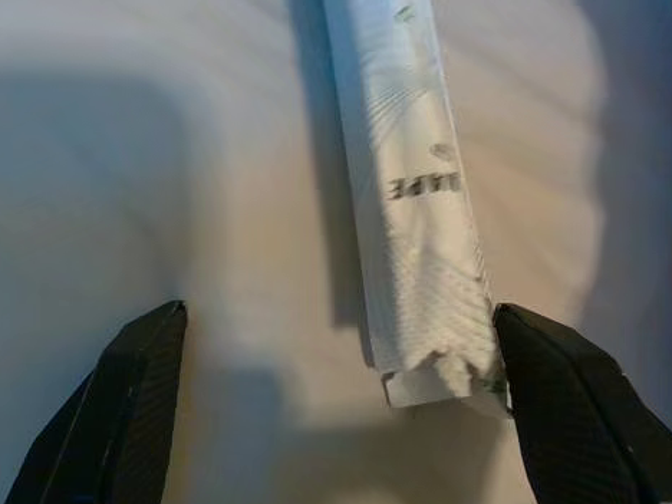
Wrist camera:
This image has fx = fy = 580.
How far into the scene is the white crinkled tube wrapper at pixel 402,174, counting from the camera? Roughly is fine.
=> roughly 4 inches
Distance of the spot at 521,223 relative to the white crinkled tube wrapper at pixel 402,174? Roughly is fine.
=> roughly 2 inches
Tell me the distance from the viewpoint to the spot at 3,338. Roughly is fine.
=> roughly 4 inches
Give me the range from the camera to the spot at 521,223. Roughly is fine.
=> roughly 5 inches
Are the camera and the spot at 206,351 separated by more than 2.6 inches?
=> yes
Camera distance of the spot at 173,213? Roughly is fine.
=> roughly 4 inches
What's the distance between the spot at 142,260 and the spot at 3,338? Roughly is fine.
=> roughly 1 inch
